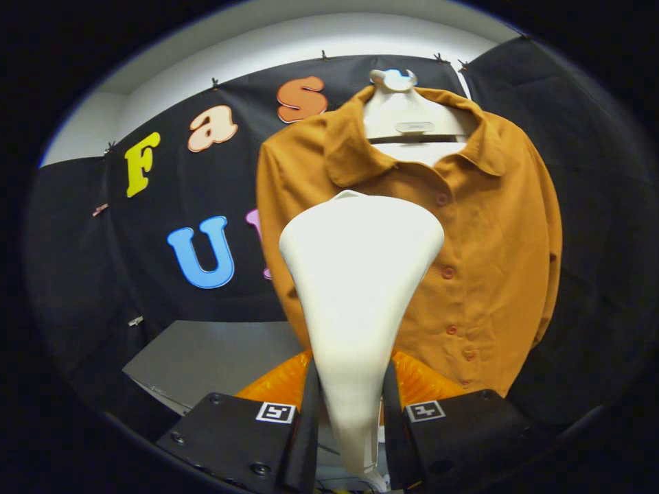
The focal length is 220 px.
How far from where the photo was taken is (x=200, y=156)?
75.4 cm

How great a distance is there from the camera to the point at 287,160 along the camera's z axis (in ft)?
0.810

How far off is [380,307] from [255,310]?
908mm

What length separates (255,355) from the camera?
0.360 m

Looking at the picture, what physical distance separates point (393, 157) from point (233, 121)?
840 millimetres

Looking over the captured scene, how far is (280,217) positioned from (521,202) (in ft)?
0.982

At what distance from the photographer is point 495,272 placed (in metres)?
0.217

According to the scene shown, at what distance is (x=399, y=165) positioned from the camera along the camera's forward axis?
20.7 cm

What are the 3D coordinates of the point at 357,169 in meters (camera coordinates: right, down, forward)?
(0.027, -0.093, 0.220)

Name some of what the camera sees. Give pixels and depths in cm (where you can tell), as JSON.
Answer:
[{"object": "mustard-brown shirt", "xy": [491, 239], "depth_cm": 21.3}, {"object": "pale hanger", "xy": [412, 116]}, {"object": "grey desk", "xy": [210, 357], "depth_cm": 36.5}, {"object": "garment steamer", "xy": [357, 288], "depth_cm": 11.3}]

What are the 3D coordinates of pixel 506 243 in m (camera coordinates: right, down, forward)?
(0.211, -0.008, 0.209)

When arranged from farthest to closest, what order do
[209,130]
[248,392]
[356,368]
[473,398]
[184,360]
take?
[209,130]
[184,360]
[356,368]
[248,392]
[473,398]

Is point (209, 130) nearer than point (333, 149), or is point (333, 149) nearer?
point (333, 149)

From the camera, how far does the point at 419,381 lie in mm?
85

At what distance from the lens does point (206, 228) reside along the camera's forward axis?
827 millimetres

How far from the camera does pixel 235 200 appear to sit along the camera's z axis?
2.635ft

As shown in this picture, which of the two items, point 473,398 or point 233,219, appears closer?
point 473,398

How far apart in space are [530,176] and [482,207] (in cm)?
10.0
